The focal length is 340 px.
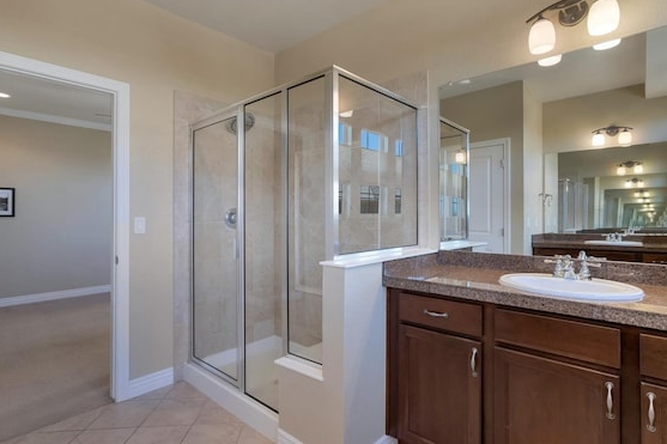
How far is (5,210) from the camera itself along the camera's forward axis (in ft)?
15.3

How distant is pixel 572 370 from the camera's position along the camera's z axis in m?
1.19

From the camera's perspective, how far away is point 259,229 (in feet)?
8.61

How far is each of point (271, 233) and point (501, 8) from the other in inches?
81.8

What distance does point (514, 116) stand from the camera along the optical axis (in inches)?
72.7

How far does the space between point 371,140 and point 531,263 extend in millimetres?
1217

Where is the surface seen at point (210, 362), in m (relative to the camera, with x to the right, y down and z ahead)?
(-0.91, 1.04, 2.62)

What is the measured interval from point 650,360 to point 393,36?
2191mm

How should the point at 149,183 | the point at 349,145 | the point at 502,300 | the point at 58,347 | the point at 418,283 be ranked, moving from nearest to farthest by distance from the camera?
the point at 502,300 < the point at 418,283 < the point at 349,145 < the point at 149,183 < the point at 58,347

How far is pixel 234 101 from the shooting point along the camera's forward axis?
2970mm

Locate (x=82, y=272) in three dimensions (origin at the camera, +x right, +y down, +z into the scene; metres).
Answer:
(-3.77, 0.75, 5.33)

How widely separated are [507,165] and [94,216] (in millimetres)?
5888

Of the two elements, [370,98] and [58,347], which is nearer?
[370,98]

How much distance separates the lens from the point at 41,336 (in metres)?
3.63

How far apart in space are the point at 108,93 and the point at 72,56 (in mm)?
260

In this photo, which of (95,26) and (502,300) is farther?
(95,26)

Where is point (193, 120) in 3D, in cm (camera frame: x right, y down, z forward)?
(-109, -80, 269)

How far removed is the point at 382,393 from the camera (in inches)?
68.2

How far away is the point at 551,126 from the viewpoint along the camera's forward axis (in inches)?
68.5

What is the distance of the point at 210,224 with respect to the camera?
273 cm

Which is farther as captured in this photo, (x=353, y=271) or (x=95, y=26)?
(x=95, y=26)

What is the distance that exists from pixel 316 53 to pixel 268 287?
77.0 inches

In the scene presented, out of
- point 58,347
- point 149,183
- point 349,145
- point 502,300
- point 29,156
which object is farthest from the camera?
point 29,156
